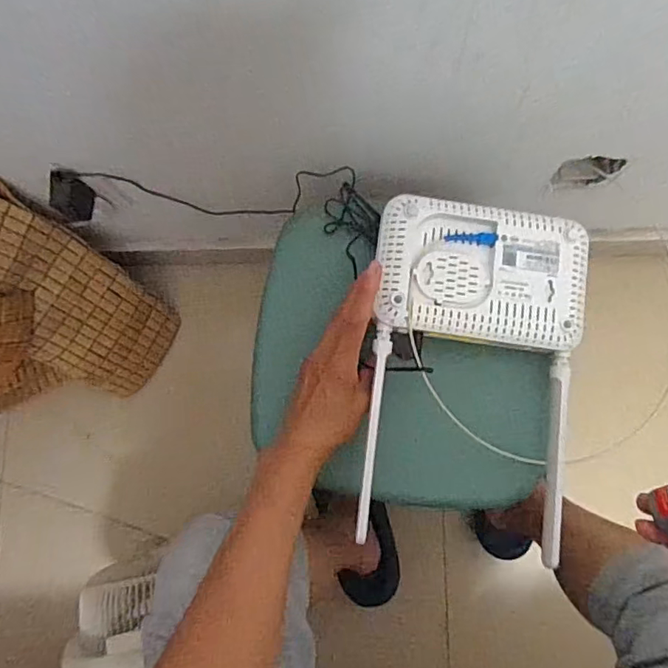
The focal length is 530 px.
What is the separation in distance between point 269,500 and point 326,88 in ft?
2.098

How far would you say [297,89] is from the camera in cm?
79.2

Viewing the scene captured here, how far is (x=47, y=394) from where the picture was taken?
0.978 metres

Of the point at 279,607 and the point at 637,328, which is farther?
the point at 637,328

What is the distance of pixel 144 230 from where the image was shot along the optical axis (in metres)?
0.797

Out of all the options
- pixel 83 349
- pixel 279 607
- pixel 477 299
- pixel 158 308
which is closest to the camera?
pixel 279 607

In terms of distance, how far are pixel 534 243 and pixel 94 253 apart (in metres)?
0.635

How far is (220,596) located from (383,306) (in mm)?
247

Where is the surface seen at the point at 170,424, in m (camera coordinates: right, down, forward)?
(-0.311, 0.172, 0.995)

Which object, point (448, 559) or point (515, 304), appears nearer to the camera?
point (515, 304)

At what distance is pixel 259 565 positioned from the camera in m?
0.374

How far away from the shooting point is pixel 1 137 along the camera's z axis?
61.3 cm

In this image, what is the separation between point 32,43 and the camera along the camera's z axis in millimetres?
603

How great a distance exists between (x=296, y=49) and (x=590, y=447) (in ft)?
2.934

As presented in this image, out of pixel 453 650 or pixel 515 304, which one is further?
pixel 453 650

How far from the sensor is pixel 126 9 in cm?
65.7

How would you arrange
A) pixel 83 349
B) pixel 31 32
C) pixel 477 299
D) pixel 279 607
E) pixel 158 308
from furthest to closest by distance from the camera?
pixel 158 308, pixel 83 349, pixel 31 32, pixel 477 299, pixel 279 607

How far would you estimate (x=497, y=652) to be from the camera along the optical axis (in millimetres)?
882

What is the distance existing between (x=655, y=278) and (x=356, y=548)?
0.718m

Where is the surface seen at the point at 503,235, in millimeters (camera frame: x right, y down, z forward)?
(147, -86, 454)

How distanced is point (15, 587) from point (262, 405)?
2.540ft

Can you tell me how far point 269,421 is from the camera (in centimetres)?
49.3

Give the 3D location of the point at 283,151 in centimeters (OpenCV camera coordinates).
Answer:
(-8.0, -28.6, 81.5)
